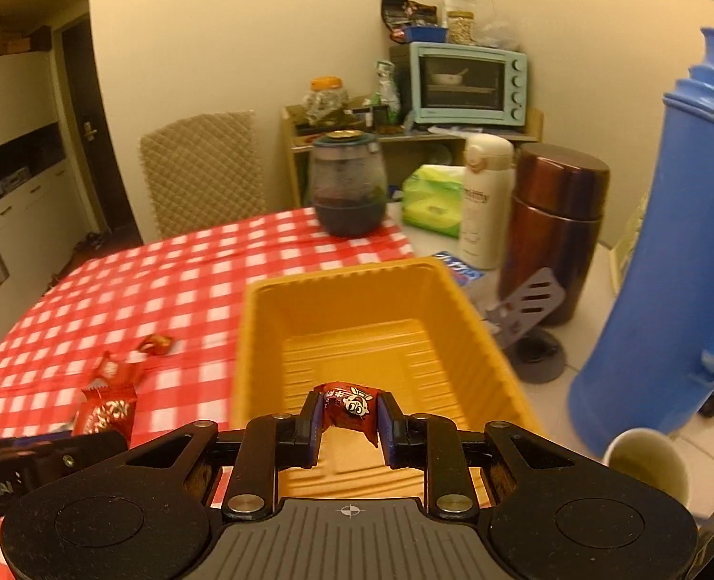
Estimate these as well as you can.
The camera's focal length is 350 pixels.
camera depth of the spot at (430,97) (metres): 1.063
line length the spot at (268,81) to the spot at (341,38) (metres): 0.332
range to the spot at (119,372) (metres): 0.332
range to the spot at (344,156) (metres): 0.510
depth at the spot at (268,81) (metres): 1.174
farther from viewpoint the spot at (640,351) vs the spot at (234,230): spot at (234,230)
